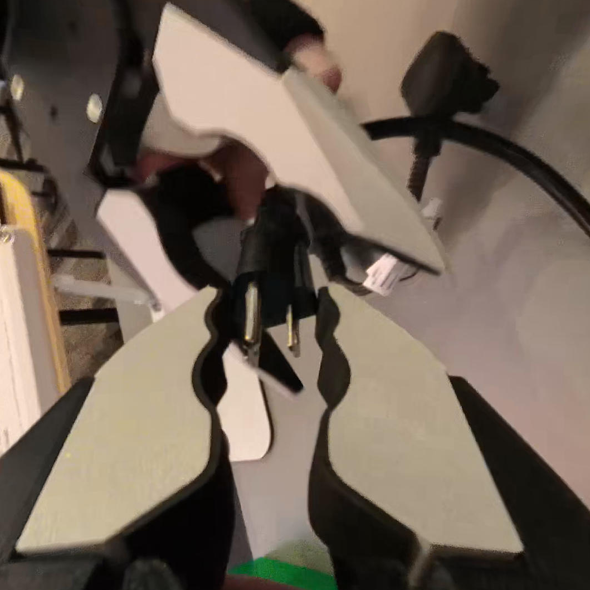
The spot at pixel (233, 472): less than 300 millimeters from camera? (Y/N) N
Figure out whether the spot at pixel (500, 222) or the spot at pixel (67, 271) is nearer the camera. the spot at pixel (500, 222)
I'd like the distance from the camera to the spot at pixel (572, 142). about 231 millimeters
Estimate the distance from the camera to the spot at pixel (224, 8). about 118 millimeters
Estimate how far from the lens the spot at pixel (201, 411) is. about 81 millimeters
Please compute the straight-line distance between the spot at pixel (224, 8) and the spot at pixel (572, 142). about 189 millimeters
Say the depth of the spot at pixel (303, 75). about 120 millimeters
